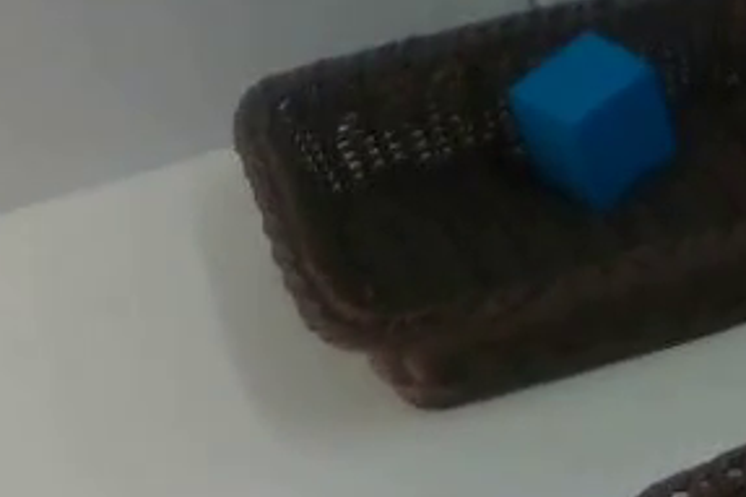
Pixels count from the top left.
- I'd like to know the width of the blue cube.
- 6.7 cm
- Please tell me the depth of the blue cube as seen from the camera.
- 68.6 cm
